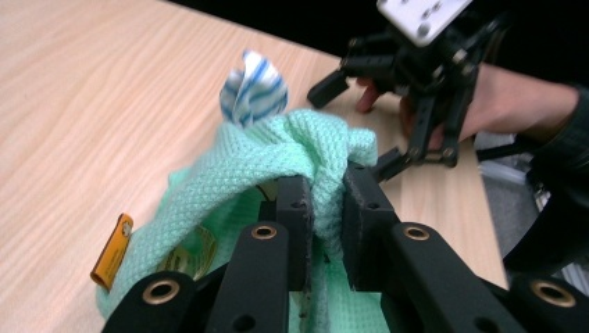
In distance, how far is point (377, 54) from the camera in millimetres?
266

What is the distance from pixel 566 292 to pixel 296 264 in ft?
0.181

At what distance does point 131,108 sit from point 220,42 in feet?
0.455

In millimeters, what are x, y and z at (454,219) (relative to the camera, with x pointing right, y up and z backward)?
(132, -44, -247)

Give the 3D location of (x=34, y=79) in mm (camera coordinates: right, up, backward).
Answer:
(-213, 71, -245)

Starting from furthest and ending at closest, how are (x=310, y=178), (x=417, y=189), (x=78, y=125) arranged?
1. (x=417, y=189)
2. (x=78, y=125)
3. (x=310, y=178)

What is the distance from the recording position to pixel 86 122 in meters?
0.228

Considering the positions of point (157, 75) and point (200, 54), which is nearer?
point (157, 75)

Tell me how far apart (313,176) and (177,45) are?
284 millimetres

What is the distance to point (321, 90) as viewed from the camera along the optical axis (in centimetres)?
28.1

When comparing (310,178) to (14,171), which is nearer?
(310,178)

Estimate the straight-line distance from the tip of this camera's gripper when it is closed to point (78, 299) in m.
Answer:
0.143

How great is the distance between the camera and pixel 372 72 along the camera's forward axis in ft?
0.856

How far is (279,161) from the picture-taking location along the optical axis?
9.8cm

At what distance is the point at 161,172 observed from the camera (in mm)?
215

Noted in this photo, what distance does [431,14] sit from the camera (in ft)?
0.612

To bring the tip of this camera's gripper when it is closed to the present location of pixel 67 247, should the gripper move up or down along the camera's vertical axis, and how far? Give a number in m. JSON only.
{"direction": "down", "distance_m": 0.039}

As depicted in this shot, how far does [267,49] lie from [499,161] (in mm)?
1467

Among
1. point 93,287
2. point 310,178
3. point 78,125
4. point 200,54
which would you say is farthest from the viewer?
point 200,54

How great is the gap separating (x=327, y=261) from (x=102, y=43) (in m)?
0.315

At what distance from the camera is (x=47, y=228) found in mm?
174

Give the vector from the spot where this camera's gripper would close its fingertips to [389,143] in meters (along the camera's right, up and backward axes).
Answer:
(0.082, 0.030, -0.177)

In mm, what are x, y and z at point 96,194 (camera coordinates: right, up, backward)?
(-128, -18, -194)

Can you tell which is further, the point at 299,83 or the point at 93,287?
the point at 299,83

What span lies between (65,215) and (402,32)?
24.2 centimetres

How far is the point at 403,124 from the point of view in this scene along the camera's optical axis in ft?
0.989

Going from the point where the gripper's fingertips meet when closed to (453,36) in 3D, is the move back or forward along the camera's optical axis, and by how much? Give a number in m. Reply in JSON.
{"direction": "forward", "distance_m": 0.080}
